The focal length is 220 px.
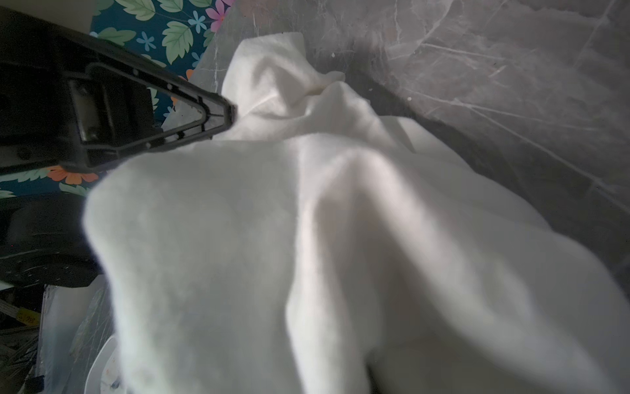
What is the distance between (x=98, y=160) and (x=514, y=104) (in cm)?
26.1

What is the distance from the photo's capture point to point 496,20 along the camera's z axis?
0.162m

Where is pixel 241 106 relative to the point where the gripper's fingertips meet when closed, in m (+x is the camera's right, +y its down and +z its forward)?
(-0.056, -0.103, 0.051)

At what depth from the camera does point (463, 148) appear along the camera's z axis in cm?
15.6

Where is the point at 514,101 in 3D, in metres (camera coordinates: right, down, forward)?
(0.123, -0.055, 0.146)

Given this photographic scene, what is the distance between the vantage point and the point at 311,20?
0.886ft

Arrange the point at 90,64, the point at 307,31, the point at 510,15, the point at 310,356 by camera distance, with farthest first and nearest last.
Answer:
the point at 307,31 → the point at 510,15 → the point at 90,64 → the point at 310,356

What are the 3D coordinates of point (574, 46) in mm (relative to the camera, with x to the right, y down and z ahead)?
(153, -84, 136)

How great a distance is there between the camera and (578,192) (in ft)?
0.400

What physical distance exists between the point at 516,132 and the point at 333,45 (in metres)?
0.190

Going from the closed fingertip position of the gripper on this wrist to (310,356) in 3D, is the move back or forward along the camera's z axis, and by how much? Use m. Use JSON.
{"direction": "back", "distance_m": 0.029}

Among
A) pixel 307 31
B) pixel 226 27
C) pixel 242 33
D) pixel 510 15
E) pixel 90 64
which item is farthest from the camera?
pixel 226 27

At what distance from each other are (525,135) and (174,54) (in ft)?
1.963

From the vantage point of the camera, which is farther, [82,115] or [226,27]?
[226,27]

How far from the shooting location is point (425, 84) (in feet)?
0.590

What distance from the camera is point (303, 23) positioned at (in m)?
0.277

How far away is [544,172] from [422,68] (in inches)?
4.44

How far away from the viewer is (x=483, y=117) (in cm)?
15.4

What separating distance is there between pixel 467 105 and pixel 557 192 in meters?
0.075

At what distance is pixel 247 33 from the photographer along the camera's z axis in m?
0.347

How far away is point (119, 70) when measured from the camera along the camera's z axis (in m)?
0.124

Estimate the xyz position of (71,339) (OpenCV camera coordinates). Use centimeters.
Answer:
(-50.9, 27.4, 43.6)

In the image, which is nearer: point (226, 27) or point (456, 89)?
point (456, 89)

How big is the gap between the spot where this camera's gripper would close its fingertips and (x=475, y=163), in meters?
0.134

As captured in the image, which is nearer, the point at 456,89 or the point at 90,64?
the point at 90,64

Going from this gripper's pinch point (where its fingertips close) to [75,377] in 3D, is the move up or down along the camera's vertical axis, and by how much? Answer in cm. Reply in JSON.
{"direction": "down", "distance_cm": 26.0}

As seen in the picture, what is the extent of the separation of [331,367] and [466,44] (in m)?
0.214
